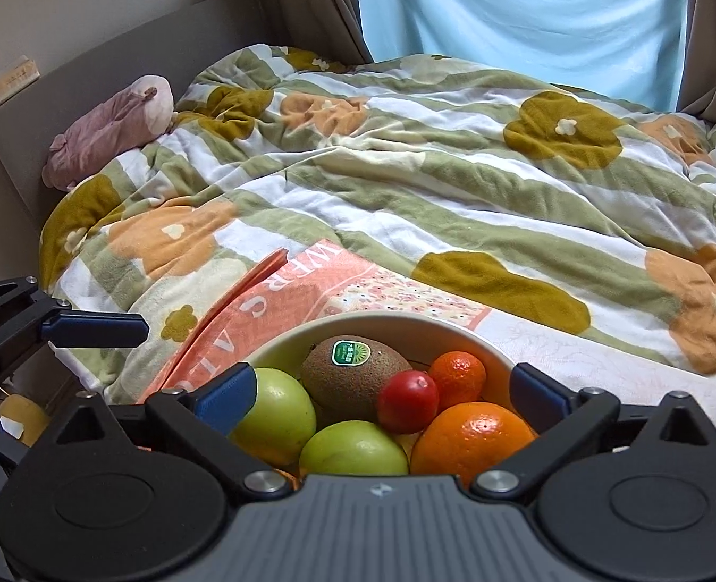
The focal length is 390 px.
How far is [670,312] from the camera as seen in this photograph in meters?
0.411

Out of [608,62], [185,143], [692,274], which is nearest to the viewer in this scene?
[692,274]

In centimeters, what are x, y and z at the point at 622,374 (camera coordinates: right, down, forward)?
(17.6, 5.9, 22.0)

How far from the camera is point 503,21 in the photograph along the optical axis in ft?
3.382

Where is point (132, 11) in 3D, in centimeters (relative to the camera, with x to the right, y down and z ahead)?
(-75.5, -89.2, 89.4)

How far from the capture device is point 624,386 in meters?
0.211

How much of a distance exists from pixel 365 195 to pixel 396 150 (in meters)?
0.147

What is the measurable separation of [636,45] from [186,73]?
56.82 inches

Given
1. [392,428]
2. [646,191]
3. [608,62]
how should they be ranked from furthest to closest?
[608,62] → [646,191] → [392,428]

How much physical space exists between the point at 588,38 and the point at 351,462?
1.369 metres

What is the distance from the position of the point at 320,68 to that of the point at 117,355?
3.649 feet

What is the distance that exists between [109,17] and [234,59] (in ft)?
1.546

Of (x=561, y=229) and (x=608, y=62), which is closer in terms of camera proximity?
(x=561, y=229)

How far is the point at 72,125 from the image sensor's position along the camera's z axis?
775 mm

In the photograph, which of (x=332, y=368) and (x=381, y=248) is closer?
(x=332, y=368)

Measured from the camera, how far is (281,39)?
1.309 meters

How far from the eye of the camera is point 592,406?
0.257 feet

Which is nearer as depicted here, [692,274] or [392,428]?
[392,428]

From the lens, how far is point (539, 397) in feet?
0.347

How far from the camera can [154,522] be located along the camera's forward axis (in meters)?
0.045

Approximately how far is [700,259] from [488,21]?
1055mm

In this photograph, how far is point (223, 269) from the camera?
64.7 cm

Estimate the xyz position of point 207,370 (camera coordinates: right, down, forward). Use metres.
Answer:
(-0.110, 0.059, 0.273)
